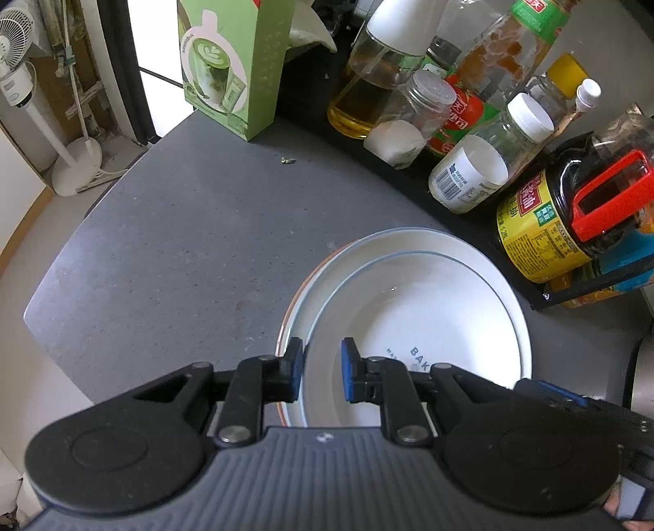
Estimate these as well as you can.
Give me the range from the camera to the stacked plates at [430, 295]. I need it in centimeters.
21.0 centimeters
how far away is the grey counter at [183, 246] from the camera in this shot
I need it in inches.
8.4 inches
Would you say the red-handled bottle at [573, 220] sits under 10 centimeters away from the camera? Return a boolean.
false
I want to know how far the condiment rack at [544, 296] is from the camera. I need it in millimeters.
261 millimeters
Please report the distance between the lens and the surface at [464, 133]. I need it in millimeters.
234 millimeters
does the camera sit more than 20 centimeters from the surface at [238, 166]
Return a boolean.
true
